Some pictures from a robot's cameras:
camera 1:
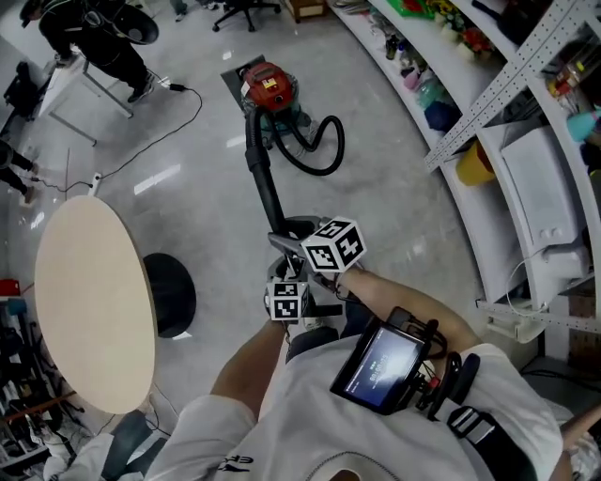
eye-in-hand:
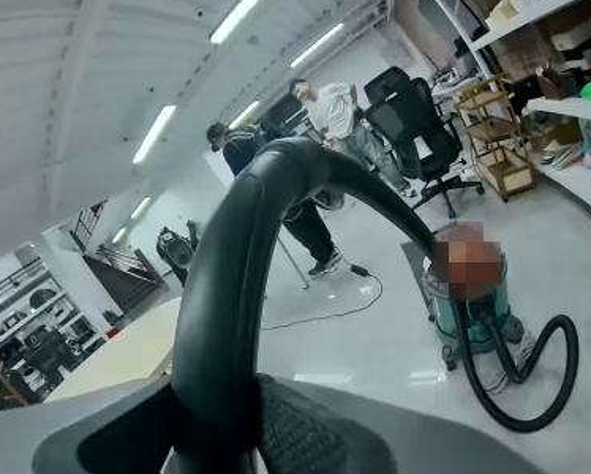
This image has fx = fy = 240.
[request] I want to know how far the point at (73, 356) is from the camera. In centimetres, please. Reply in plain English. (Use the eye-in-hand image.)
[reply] Measured from the camera, the point at (73, 356) is 163 centimetres away.
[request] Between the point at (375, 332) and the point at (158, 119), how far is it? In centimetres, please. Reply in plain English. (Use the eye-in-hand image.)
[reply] The distance of the point at (158, 119) from the point at (375, 332) is about 316 centimetres.
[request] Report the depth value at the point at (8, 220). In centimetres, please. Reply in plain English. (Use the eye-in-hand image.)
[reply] Measured from the camera, the point at (8, 220) is 183 centimetres away.
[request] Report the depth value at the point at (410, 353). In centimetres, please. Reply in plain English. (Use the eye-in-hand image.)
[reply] The scene depth at the point at (410, 353) is 102 centimetres.
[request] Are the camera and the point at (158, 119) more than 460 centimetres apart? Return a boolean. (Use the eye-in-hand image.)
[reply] false
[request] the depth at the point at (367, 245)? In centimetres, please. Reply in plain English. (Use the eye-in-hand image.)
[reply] The distance from the camera to the point at (367, 245) comes out to 224 centimetres.
